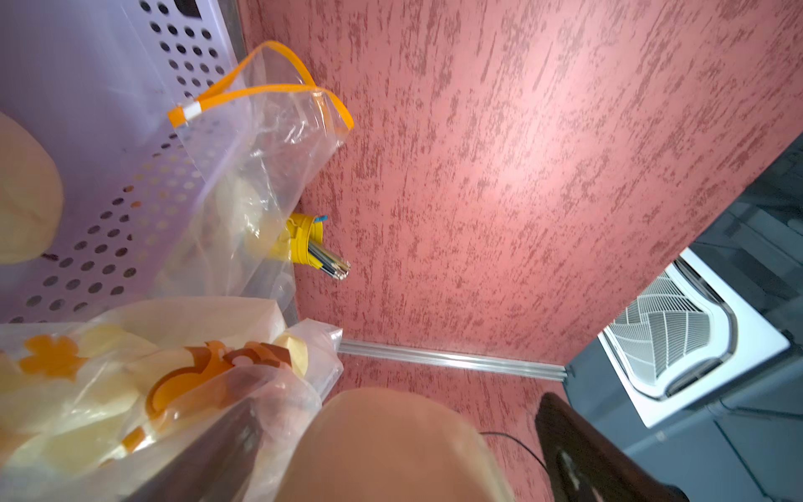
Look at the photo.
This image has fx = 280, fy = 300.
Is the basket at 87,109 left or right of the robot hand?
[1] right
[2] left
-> 2
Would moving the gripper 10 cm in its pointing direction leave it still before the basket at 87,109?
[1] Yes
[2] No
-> 1
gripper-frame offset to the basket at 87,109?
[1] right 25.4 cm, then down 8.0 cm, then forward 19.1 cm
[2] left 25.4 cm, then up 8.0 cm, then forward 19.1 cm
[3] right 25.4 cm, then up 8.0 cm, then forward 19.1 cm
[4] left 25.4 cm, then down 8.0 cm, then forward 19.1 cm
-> 2
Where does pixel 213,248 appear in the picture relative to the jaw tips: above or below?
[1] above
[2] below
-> 1
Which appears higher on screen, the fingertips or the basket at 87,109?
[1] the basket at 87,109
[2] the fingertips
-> 1
